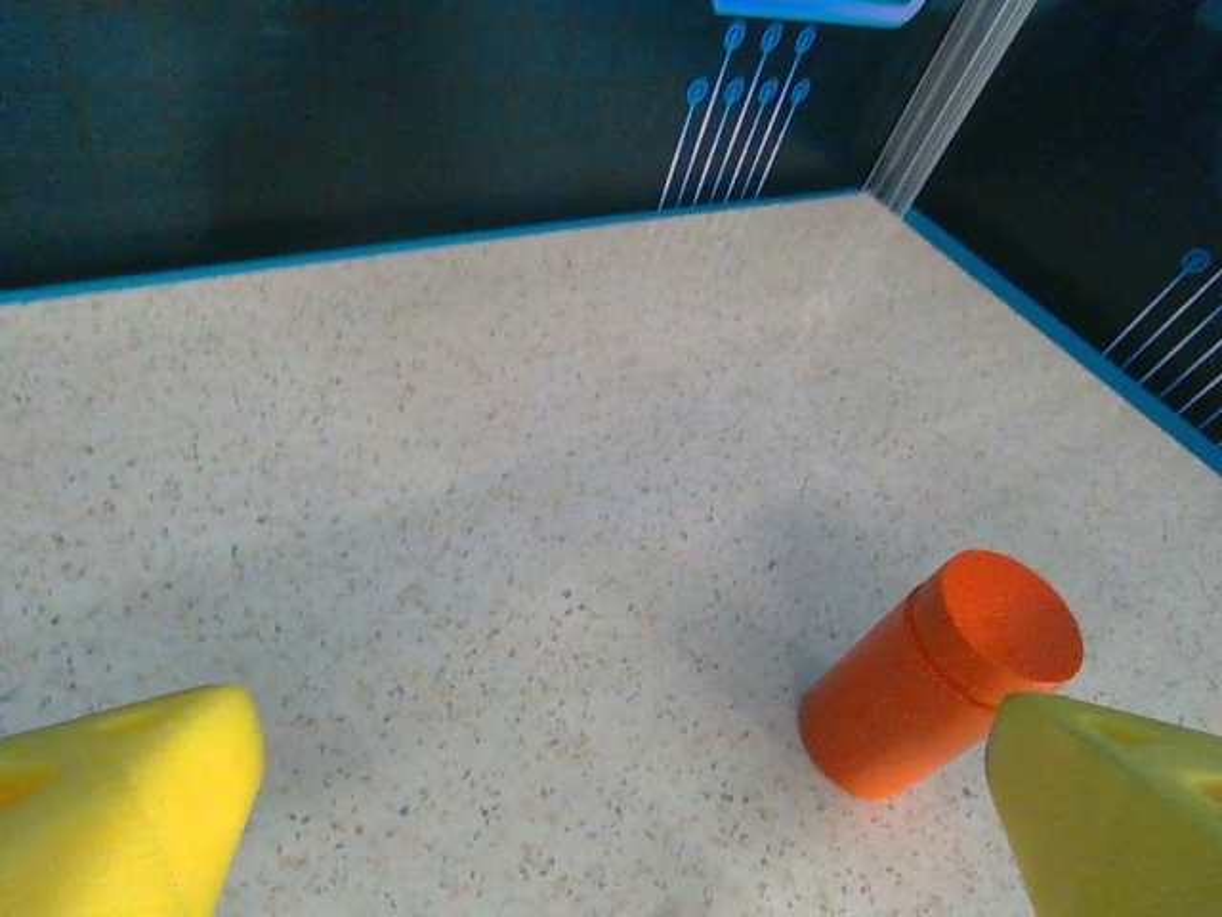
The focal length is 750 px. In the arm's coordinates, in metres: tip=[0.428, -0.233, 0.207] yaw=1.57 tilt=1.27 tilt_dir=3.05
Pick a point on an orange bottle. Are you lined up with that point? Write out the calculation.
Orange bottle: pixel (982, 631)
Spot straight below the gripper: below the picture
Gap right in the picture ≈ 0.141 m
Gap up in the picture ≈ 0.085 m
Picture right, in the arm's axes = (cos(yaw), sin(yaw)) = (cos(1.57), sin(1.57)) = (0.001, 1.000)
Picture up, in the arm's axes = (-sin(yaw), cos(yaw)) = (-1.000, 0.001)
Move = gap right × picture right + gap up × picture up = 0.141 × (0.001, 1.000) + 0.085 × (-1.000, 0.001) = (-0.085, 0.141) m
Target = tip + move = (0.428, -0.233) + (-0.085, 0.141) = (0.343, -0.092) m
Distance to move = √((-0.085)² + 0.141²) = 0.165 m
Lined up (within 0.02 m)? 0.165 ≥ 0.02, so no
